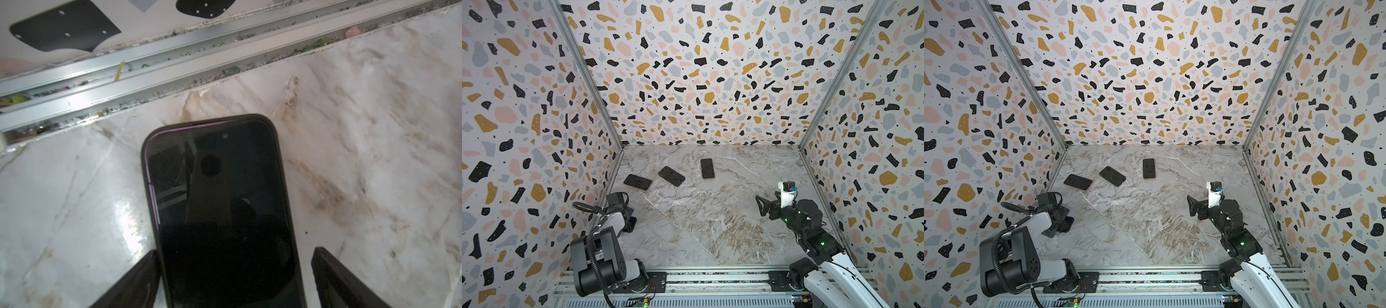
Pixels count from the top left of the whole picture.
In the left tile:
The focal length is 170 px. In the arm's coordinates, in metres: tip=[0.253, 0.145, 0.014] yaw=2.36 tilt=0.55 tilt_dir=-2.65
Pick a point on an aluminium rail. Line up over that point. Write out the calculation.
Aluminium rail: at (152, 60)
Spot straight below the gripper: (233, 259)
Offset right in the image: about -0.059 m
Offset up in the image: about 0.135 m
Image right, in the arm's axes = (cos(yaw), sin(yaw)) = (cos(2.36), sin(2.36)) = (-0.710, 0.704)
Image up, in the arm's axes = (-sin(yaw), cos(yaw)) = (-0.704, -0.710)
Move = offset right * image right + offset up * image up = -0.059 * (-0.710, 0.704) + 0.135 * (-0.704, -0.710) = (-0.053, -0.137) m
Target = tip + move = (0.253, 0.145) + (-0.053, -0.137) = (0.200, 0.008) m
Distance to move = sqrt((-0.053)^2 + (-0.137)^2) = 0.147 m
Lined up to begin with (within 0.02 m)? 0.147 >= 0.02, so no
